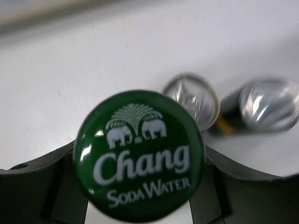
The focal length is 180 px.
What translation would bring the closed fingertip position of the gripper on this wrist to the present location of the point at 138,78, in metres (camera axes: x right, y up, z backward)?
(-0.013, 0.079, -0.175)

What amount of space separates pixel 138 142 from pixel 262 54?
0.358 m

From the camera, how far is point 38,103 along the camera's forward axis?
0.317 metres

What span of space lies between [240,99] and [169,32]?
0.747ft

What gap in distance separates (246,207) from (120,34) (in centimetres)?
34.9

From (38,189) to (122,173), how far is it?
29 millimetres

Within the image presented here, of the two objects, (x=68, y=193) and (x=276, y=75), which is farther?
(x=276, y=75)

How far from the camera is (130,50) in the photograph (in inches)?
13.25

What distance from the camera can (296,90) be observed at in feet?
0.537

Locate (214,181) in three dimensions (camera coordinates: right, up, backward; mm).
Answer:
(26, -27, -71)

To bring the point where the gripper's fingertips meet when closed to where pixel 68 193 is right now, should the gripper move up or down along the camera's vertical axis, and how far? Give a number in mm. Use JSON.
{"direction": "down", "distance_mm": 21}

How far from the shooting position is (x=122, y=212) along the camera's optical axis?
0.068m

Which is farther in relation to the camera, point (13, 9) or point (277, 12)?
point (277, 12)

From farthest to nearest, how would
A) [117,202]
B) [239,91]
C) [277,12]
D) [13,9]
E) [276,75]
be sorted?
[277,12]
[276,75]
[13,9]
[239,91]
[117,202]

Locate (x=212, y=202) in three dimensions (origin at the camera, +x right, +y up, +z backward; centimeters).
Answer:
(2.6, -3.6, -7.3)

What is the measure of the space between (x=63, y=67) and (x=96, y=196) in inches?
12.47

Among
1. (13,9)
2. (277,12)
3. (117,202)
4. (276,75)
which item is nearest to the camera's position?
(117,202)

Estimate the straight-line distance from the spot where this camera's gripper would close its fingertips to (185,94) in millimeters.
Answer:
55

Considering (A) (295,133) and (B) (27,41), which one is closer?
(A) (295,133)

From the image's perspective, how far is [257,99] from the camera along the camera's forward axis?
16.3 centimetres

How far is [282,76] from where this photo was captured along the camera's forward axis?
1.060 ft

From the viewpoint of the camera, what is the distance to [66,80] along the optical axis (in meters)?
0.325

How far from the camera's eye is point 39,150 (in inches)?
11.78

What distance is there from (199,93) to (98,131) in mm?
119

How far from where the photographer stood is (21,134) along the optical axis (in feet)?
1.000

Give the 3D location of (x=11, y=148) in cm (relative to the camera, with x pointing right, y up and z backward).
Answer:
(-22.8, -5.8, -30.0)

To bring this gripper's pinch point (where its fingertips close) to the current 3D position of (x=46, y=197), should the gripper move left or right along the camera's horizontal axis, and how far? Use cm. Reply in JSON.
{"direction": "left", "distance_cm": 3.2}
